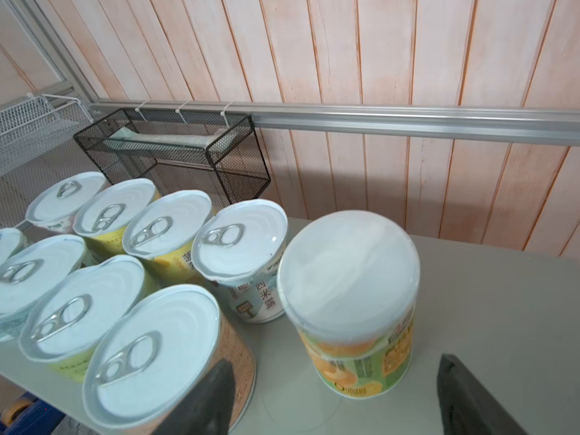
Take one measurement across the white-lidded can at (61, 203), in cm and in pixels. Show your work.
Actual span ≈ 7.6 cm
Edges: (43, 228), (85, 172)
Span in pixels = √((85 − 43)² + (228 − 172)²) = 70 px
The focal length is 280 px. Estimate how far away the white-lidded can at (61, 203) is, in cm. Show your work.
Distance = focal length × actual span ÷ span in pixels = 280 × 7.6 ÷ 70 = 30.4 cm
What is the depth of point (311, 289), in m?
0.139
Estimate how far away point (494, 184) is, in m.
0.433
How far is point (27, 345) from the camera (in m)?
0.172
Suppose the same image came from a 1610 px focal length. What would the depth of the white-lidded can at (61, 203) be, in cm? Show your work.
Distance = focal length × actual span ÷ span in pixels = 1610 × 7.6 ÷ 70 = 174.8 cm
